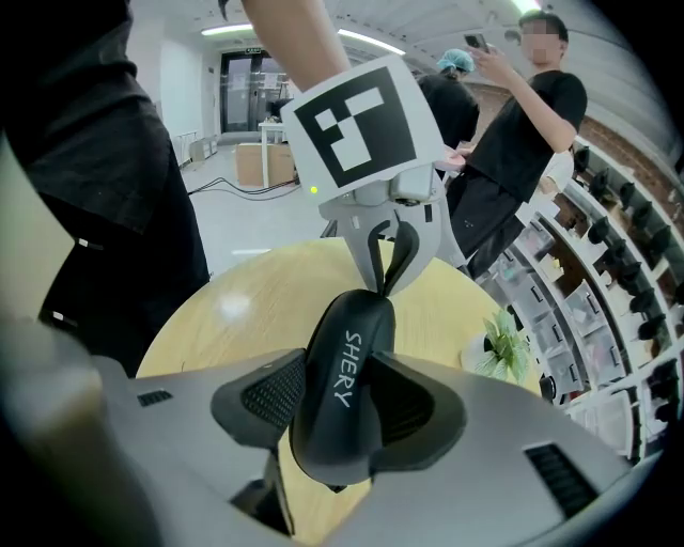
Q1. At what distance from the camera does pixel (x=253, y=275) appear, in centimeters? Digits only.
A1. 18.8

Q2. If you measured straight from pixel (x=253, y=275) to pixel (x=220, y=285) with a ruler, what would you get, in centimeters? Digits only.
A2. 4.3

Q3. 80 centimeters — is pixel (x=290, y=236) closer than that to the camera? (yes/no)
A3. No

